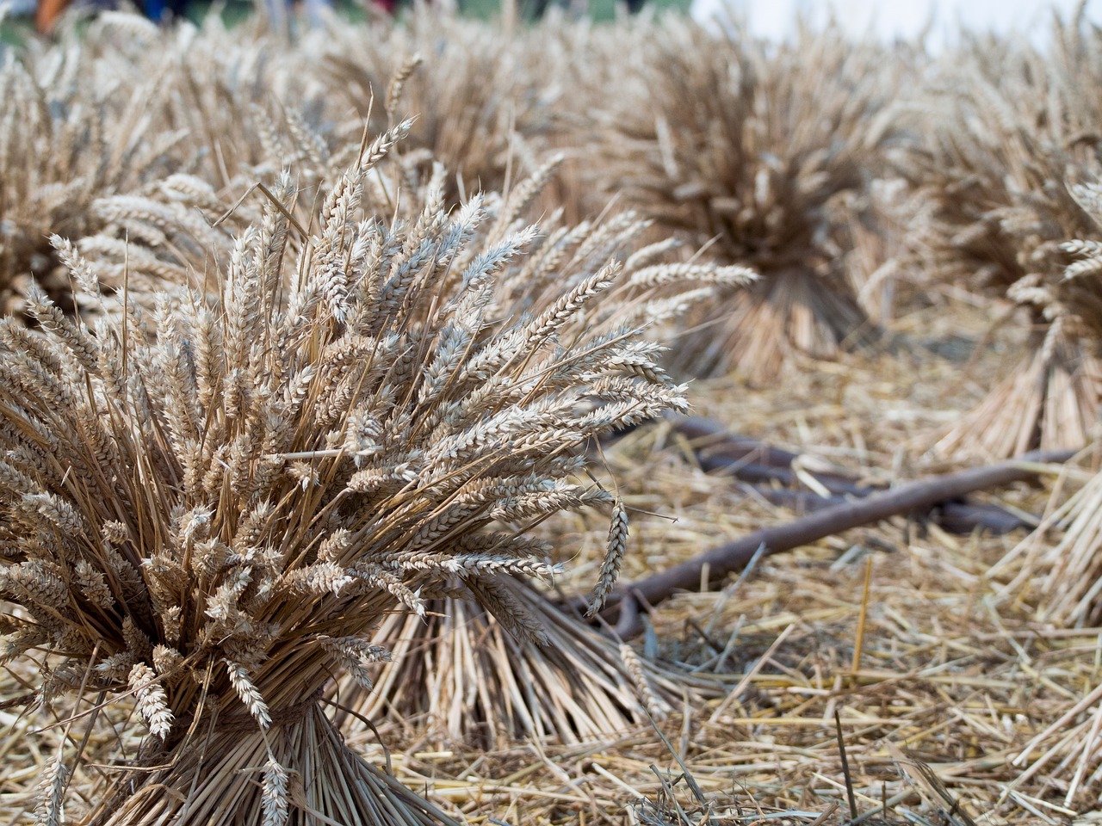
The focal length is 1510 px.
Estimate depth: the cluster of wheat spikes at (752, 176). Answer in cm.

224.9 cm.

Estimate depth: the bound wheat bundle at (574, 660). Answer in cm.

129.5 cm.

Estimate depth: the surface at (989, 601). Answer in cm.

152.9 cm.

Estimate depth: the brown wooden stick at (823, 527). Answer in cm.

160.1 cm.

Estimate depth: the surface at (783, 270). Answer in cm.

239.4 cm.

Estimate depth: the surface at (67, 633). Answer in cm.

102.8 cm.

